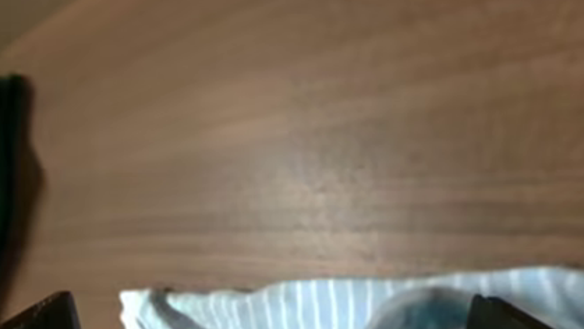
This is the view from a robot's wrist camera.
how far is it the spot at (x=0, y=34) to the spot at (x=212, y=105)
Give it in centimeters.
38.3 centimeters
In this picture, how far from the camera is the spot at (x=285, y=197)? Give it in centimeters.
23.8 centimeters
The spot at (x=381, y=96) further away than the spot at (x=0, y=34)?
no
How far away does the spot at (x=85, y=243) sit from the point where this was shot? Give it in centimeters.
36.4 centimeters
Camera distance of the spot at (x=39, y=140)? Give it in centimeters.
44.3 centimeters
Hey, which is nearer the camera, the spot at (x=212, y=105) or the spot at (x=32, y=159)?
the spot at (x=212, y=105)
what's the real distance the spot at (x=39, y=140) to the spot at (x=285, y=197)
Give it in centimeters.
32.4 centimeters
